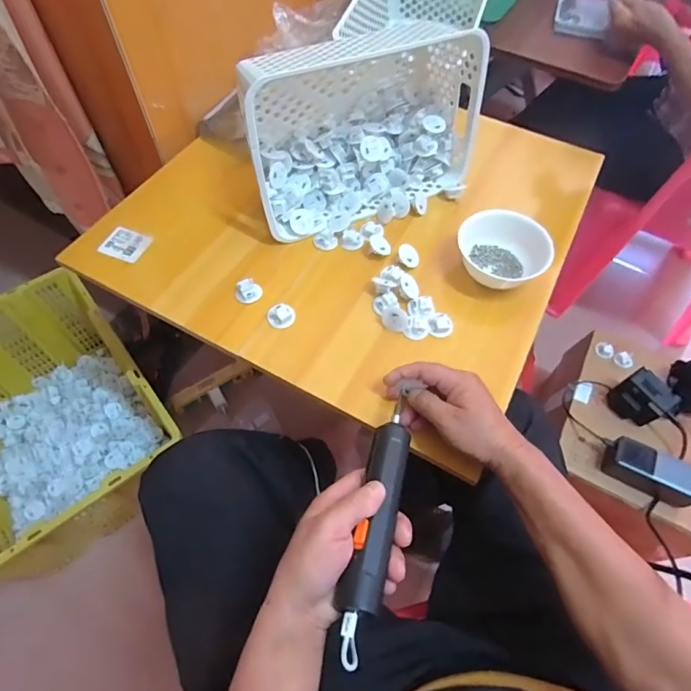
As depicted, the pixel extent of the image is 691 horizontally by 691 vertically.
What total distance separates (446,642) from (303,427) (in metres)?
0.510

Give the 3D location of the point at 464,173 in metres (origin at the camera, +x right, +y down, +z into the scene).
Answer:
(0.172, -0.249, 0.640)

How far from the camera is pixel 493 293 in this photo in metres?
0.573

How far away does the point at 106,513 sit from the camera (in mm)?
788

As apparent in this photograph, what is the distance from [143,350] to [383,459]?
83.5 cm

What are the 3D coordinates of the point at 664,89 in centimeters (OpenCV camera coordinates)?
(62.7, -50.3, 86.7)

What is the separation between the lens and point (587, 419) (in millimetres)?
767

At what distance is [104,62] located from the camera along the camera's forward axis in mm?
589

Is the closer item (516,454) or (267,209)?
(516,454)

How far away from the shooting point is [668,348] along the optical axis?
3.648ft

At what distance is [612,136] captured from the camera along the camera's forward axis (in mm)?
1026

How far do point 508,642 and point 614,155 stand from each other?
1.073 metres

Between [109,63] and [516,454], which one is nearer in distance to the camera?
[516,454]

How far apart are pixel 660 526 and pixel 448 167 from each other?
0.660m

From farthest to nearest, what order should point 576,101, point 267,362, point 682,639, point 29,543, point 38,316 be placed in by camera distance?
point 576,101, point 38,316, point 29,543, point 267,362, point 682,639

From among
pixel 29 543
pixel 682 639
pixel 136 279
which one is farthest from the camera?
pixel 29 543

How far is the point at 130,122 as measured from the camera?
26.36 inches

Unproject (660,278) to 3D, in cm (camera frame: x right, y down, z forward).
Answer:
(86.6, -18.5, 121.4)

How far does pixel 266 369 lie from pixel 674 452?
71.7cm

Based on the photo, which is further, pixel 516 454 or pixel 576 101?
pixel 576 101

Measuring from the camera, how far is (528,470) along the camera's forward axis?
0.388 meters

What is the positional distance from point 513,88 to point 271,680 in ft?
4.865

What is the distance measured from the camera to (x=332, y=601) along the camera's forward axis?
33.8cm
